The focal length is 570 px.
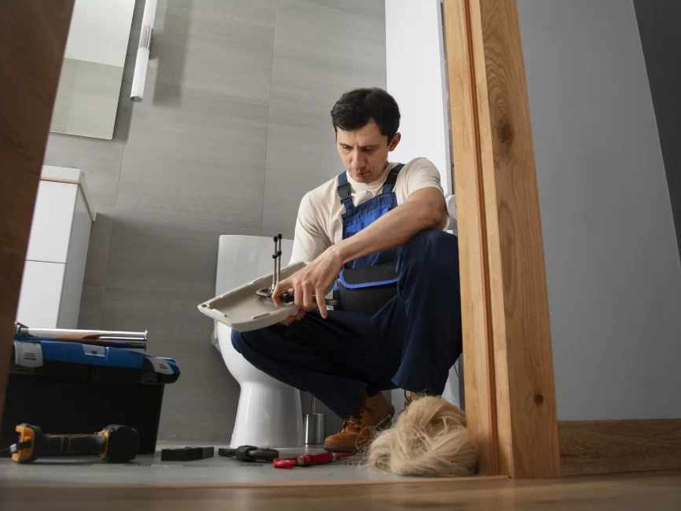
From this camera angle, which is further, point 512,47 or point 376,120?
point 376,120

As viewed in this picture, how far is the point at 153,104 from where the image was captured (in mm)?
2134

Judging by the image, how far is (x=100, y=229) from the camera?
1.94 meters

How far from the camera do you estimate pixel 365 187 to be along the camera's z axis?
1.48 metres

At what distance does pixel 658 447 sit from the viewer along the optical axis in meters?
0.83

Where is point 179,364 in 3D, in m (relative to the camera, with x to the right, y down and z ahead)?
(-0.53, 0.36, 1.89)

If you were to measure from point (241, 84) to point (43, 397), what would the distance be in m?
1.60

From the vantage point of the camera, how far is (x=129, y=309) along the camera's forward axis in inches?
75.0

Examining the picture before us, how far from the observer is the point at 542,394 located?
2.44 feet

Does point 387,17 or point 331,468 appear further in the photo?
point 387,17

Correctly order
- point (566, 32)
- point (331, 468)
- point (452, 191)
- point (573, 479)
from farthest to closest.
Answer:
point (452, 191) → point (566, 32) → point (331, 468) → point (573, 479)

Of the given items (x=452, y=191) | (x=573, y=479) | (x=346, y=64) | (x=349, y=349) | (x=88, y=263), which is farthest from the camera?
(x=346, y=64)

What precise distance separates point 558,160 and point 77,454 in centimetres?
86

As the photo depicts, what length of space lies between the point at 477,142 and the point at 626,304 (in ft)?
1.14

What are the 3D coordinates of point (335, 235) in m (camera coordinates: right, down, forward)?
(-0.01, -0.05, 1.49)

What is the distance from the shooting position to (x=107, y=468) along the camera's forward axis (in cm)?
70

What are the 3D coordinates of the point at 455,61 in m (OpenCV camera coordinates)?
(0.18, -0.31, 0.91)

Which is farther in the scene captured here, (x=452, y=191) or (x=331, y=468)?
(x=452, y=191)

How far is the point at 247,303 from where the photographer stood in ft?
3.71

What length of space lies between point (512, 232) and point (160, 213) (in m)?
1.52

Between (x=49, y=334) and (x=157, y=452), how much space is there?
0.30m

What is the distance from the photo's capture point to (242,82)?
2264 mm

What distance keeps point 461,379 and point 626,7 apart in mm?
894
